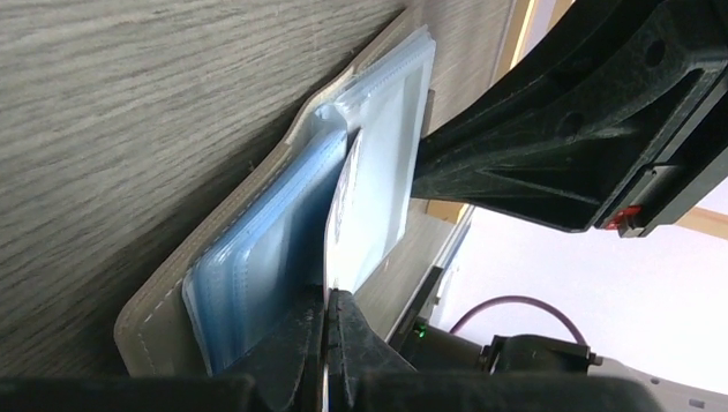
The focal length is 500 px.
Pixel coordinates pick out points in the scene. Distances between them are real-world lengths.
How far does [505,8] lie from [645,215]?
25.2 cm

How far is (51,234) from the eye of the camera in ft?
0.234

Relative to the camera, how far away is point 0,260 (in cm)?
6.5

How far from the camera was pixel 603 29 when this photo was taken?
0.559 feet

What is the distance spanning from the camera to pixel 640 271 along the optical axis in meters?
0.640

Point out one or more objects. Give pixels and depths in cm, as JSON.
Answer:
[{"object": "sleeves", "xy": [275, 251], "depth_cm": 12.1}]

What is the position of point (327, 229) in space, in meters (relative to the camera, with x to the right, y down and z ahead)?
(-0.010, 0.007, 0.138)

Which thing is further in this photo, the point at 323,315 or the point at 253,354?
the point at 323,315

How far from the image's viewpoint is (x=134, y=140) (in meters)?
0.082

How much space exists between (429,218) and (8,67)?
33.9 centimetres

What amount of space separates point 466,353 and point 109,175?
14.72 inches

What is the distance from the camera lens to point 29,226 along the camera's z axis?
0.221 ft

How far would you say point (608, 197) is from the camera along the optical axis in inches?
7.55

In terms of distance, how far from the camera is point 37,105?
2.51 inches

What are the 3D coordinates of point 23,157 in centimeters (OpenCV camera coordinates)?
(-4.6, -0.7, 6.4)

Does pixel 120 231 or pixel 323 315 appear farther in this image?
pixel 323 315

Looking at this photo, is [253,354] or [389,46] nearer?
[253,354]

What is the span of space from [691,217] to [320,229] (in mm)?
390
